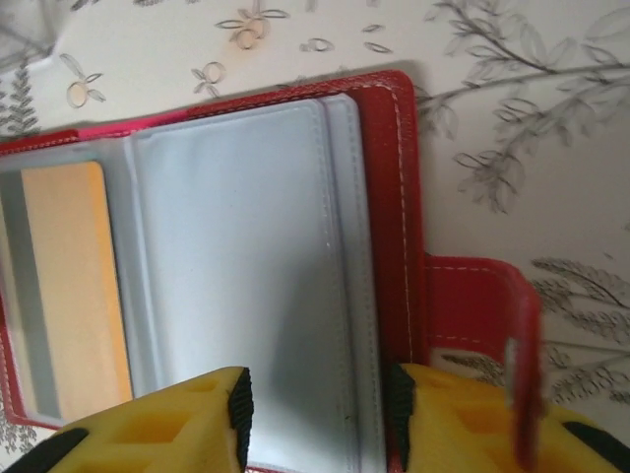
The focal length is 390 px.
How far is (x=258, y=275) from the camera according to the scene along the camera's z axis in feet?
0.33

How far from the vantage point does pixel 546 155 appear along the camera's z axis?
3.05 inches

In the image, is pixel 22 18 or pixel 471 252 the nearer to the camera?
pixel 471 252

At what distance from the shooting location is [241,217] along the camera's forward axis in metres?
0.10

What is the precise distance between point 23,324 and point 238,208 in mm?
104

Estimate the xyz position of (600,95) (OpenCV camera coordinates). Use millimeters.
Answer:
(54, -27, 73)

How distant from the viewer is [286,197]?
9.5 centimetres

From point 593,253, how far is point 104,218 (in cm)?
12.7

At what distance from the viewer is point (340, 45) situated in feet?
0.29

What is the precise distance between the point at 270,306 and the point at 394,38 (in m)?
0.07

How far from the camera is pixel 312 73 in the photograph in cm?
9.3

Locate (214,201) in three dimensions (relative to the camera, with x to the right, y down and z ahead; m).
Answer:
(-0.028, -0.009, 0.103)

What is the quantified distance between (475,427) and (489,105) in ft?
0.21

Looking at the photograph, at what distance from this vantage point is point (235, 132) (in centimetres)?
9.9

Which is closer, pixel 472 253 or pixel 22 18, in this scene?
pixel 472 253

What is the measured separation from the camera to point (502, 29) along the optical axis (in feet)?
0.25

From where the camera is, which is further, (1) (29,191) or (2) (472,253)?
(1) (29,191)
